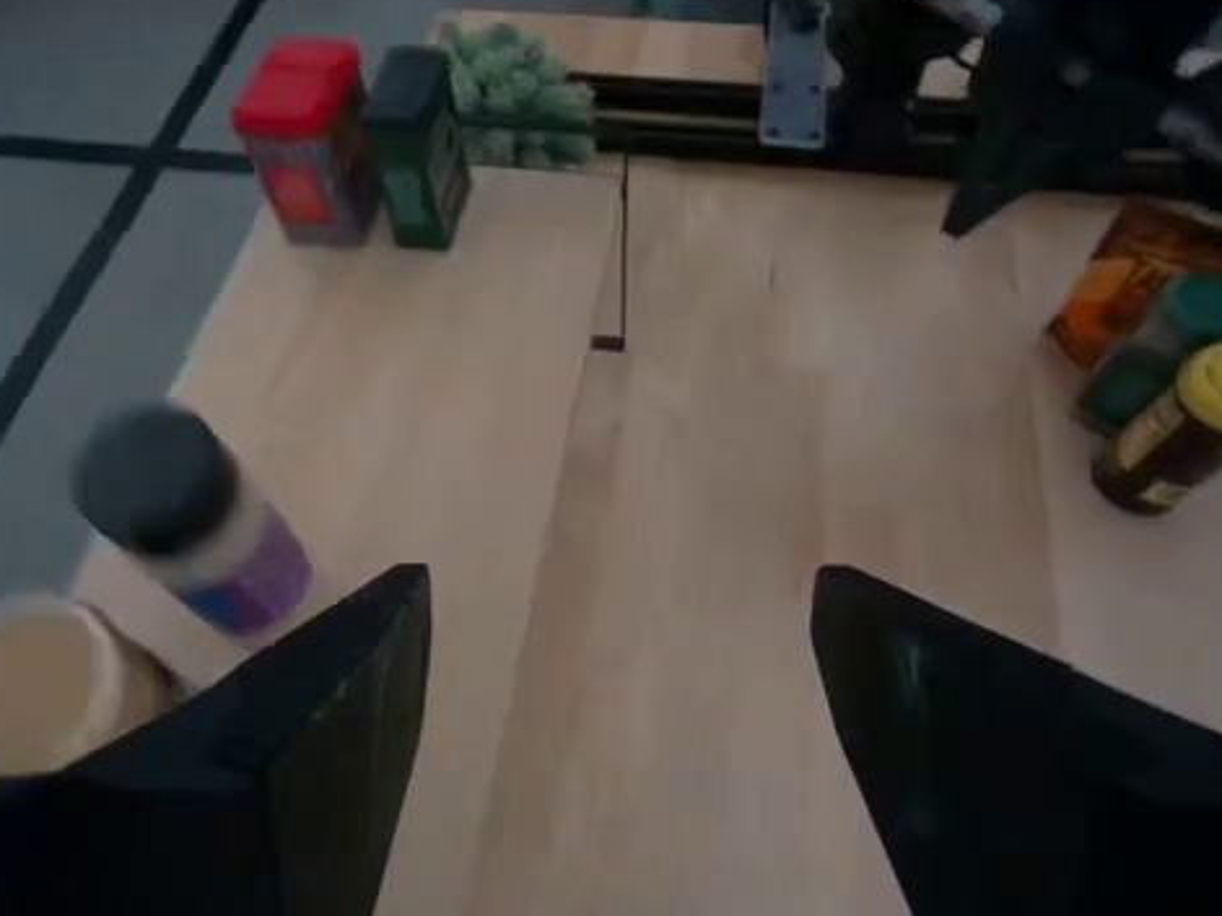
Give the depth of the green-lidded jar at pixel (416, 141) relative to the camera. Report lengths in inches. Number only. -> 15.1
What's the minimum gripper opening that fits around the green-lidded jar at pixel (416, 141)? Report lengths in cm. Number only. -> 4.5
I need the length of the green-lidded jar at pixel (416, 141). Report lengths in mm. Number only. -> 96
